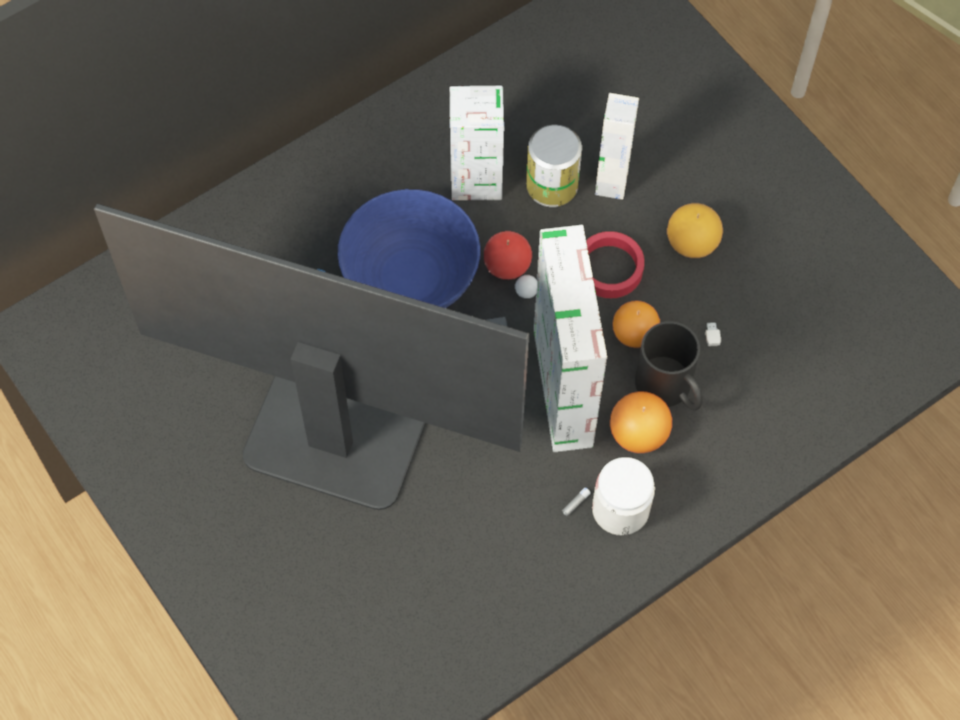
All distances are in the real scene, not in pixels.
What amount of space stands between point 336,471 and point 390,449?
7.9cm

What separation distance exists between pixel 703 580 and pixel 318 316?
1277 millimetres

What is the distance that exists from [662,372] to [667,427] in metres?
0.077

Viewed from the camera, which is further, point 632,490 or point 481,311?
point 481,311

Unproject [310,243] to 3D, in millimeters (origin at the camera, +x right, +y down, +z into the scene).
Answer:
(-243, -167, 2582)

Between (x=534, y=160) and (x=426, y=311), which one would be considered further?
(x=534, y=160)

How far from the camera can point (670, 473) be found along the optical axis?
7.975 ft

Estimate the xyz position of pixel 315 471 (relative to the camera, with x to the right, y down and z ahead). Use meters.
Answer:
(-0.221, 0.150, 2.419)

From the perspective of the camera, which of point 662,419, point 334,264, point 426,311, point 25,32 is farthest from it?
point 334,264

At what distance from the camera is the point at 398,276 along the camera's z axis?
2555mm

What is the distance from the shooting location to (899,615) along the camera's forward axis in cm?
314.2

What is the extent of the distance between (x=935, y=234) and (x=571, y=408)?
4.642ft

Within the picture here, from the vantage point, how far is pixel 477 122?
244.4 centimetres

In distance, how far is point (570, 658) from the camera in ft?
7.654

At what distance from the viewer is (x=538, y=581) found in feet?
7.755

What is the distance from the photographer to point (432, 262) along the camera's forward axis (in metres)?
2.565

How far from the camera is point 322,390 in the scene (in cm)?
224.5
